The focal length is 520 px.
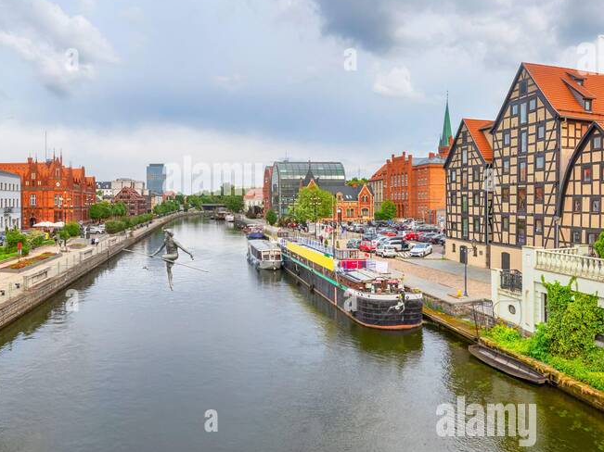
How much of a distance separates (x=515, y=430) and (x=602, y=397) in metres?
2.94

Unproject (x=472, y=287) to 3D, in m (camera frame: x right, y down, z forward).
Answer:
(10.10, 3.80, 34.25)

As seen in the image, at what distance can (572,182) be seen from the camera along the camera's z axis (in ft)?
119

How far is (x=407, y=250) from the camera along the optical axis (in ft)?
172

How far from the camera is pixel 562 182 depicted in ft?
120

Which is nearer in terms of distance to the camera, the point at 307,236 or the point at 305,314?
the point at 305,314

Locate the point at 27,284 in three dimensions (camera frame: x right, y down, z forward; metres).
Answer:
(-18.10, 3.90, 31.45)

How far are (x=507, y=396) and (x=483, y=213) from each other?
26279 mm

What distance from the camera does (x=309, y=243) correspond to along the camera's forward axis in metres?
56.9

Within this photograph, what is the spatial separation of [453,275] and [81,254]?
35.1 m

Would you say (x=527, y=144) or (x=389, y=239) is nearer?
(x=527, y=144)

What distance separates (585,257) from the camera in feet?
68.5

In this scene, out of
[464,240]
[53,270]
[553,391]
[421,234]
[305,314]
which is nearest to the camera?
[553,391]

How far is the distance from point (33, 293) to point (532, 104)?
1412 inches

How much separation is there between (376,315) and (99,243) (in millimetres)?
45636

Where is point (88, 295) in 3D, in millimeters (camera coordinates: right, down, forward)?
(-16022, 5186, 36499)

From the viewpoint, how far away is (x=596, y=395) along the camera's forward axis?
58.5ft

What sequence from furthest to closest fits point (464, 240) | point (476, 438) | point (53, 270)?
point (464, 240) > point (53, 270) > point (476, 438)

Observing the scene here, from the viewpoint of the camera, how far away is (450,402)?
61.6 ft

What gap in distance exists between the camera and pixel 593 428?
16.7 m

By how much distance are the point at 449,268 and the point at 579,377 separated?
24616mm

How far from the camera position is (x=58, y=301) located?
3357 cm

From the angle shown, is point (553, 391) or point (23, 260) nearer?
point (553, 391)
